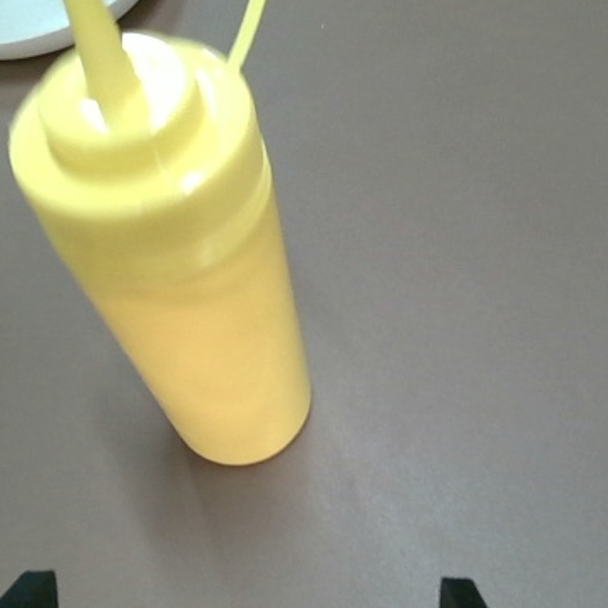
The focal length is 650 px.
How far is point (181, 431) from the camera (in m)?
0.27
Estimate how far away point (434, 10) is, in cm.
41.9
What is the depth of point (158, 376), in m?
0.21
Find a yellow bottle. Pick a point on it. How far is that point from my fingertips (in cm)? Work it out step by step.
Where the fingertips would meet: at (254, 592), depth ≈ 16.4 cm
Yellow bottle: at (176, 272), depth ≈ 16.0 cm
Ahead = object depth - fingertip depth = 16.0 - 16.4 = -0.4 cm
Right of the fingertips ≈ -1.9 cm
Down from the fingertips ≈ -8.0 cm
Total distance = √(ahead² + right² + down²) = √((-0.4)² + (-1.9)² + (-8.0)²) = 8.2 cm
